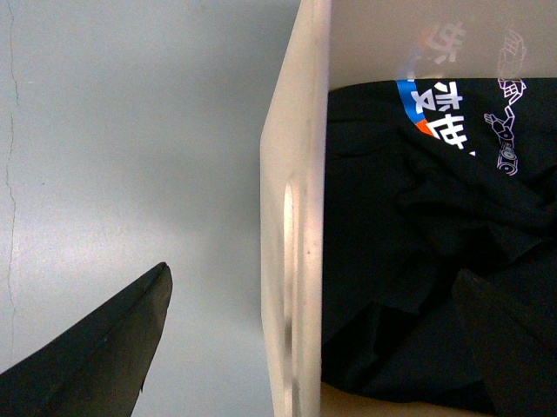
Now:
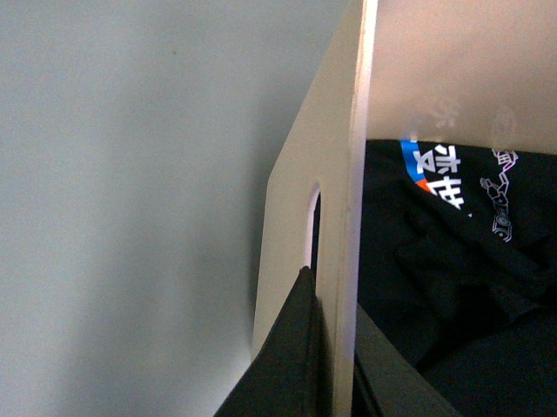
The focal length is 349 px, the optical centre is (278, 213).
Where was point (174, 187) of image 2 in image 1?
[153, 79]
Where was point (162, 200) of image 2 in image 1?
[141, 98]
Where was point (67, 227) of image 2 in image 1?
[30, 143]
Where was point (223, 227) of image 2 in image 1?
[222, 126]
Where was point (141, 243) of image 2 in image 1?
[126, 155]
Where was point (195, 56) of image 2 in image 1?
out of view
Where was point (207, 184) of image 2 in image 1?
[195, 72]
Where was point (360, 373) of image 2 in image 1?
on the gripper
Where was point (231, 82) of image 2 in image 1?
out of view
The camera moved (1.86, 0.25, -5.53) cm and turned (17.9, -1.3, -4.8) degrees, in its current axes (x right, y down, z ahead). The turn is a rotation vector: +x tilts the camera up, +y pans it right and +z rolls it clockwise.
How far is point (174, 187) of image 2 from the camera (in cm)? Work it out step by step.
Match in image 1: (153, 79)
Lens distortion: small
With the camera's turn undone = (153, 79) rotated by (-17.9, 1.3, 4.8) degrees = (176, 186)
Parallax in x = 176 − 174 = 2 px, too small to triangulate
Depth by eye ≈ 36.0 cm
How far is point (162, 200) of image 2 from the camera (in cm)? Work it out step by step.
Match in image 1: (141, 98)
Lens distortion: small
With the camera's turn undone = (141, 98) rotated by (-17.9, 1.3, 4.8) degrees = (162, 201)
Parallax in y = 201 − 200 = 1 px, too small to triangulate
Depth by eye ≈ 35.5 cm
